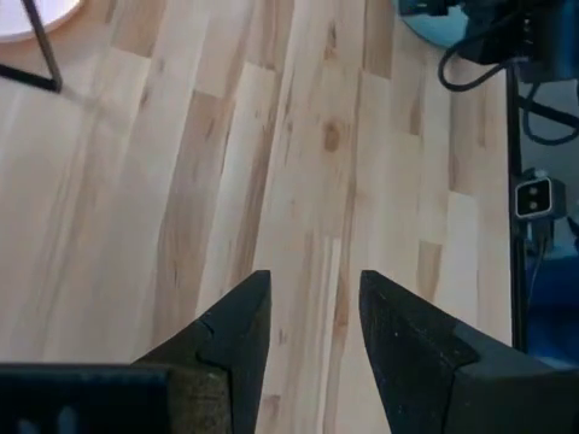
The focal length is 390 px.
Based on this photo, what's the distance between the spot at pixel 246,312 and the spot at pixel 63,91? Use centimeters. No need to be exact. Looks like 35 centimetres.
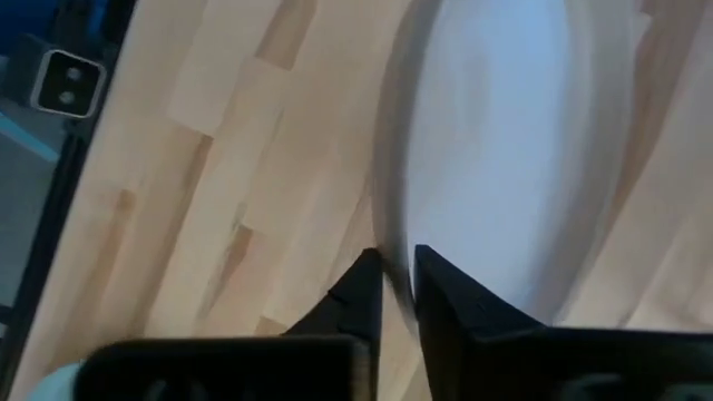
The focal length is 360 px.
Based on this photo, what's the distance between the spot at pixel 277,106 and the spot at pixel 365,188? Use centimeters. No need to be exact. Looks like 9 centimetres.
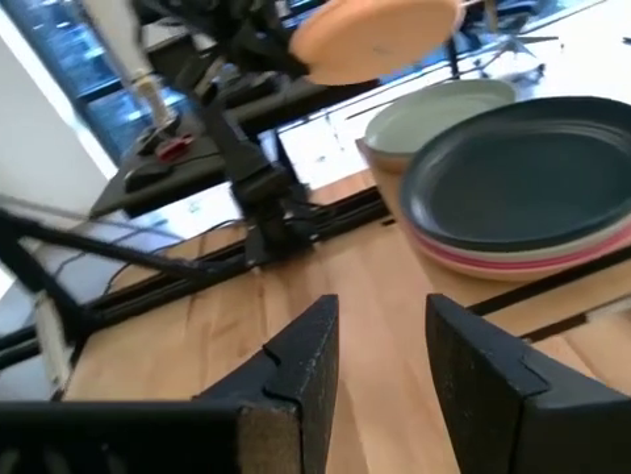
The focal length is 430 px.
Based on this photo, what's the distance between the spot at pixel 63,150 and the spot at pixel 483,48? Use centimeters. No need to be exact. Looks like 322 centimetres.
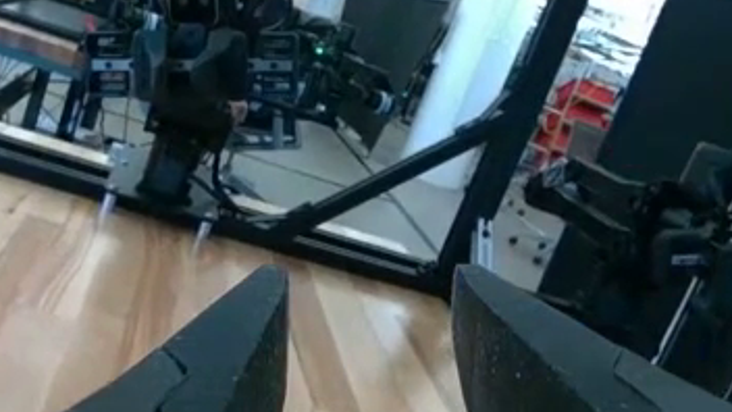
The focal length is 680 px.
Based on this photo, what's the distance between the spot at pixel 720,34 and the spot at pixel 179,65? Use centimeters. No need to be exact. Looks like 244 centimetres.
